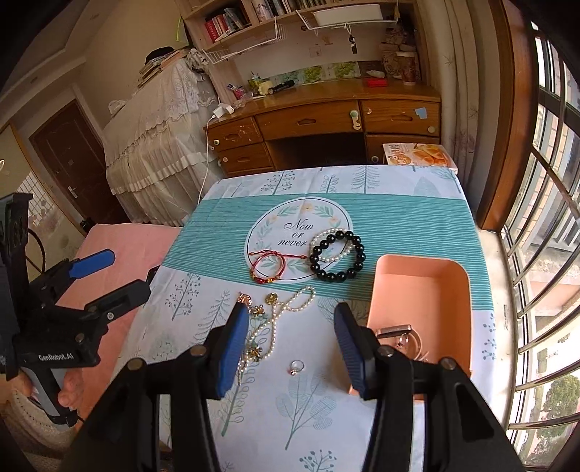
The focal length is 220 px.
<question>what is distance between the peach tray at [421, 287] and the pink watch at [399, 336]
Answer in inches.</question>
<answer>3.1</answer>
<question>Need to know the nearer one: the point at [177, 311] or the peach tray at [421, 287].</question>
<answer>peach tray at [421, 287]</answer>
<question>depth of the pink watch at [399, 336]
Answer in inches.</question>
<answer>9.4</answer>
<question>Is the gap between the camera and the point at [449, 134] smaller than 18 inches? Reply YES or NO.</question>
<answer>NO.</answer>
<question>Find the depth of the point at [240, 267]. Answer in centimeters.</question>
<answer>39.8</answer>
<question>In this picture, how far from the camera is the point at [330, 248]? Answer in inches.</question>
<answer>14.3</answer>
